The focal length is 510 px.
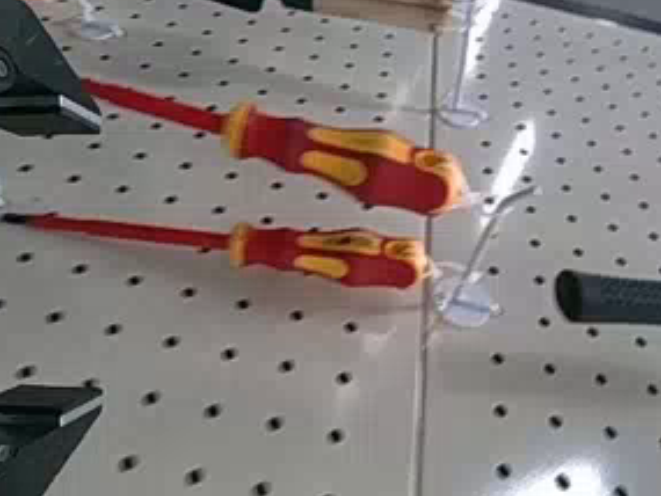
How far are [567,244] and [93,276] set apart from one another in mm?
284

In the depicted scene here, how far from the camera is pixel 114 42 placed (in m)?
0.37

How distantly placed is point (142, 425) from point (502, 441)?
16.8 centimetres

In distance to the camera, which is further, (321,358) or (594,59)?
(594,59)

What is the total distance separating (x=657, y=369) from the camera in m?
0.28

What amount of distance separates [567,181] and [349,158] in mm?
231

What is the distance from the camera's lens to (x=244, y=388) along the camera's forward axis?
0.779ft

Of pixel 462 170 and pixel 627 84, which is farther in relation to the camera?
pixel 627 84

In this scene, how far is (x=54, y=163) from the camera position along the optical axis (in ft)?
0.98

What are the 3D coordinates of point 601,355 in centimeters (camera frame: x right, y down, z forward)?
(15.1, 6.0, 28.0)

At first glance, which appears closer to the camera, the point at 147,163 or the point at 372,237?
the point at 372,237

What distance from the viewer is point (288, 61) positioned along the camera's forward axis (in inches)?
15.53

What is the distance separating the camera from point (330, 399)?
9.49 inches

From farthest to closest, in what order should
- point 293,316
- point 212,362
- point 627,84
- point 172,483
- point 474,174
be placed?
point 627,84 → point 474,174 → point 293,316 → point 212,362 → point 172,483

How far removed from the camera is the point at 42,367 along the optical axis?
0.744 feet

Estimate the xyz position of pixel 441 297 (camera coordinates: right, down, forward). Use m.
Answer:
(0.063, 0.028, 0.285)

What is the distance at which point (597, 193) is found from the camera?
36.2 centimetres

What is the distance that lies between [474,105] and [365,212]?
0.509 feet

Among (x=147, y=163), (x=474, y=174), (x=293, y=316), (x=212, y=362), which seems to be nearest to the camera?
(x=212, y=362)

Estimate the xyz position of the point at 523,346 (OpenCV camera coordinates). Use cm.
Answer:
(10.5, 5.4, 27.6)

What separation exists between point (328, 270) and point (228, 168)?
109 mm

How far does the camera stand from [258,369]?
24.4 cm

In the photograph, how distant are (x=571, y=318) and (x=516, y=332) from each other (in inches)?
2.32
